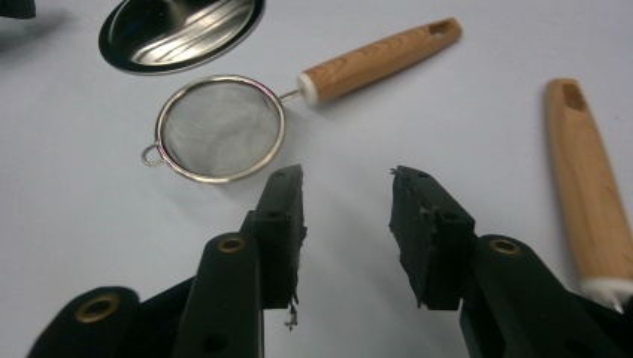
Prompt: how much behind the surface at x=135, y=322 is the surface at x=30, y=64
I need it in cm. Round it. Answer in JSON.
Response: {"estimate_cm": 22}

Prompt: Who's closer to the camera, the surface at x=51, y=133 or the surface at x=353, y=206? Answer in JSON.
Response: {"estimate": "surface at x=353, y=206"}

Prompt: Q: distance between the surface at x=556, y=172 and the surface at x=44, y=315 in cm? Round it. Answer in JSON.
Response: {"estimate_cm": 26}

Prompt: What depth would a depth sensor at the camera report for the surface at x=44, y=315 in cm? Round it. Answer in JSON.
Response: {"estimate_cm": 16}

